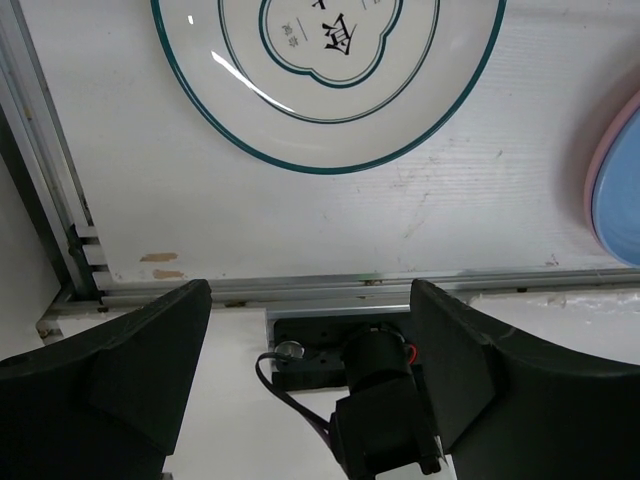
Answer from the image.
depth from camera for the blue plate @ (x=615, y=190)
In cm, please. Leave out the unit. 31.9
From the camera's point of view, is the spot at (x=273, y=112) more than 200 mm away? yep
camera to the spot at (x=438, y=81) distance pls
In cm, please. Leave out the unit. 25.3
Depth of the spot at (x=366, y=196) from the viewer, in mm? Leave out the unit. 319
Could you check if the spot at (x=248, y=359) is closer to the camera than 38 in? yep
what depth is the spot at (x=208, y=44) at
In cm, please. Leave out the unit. 23.5
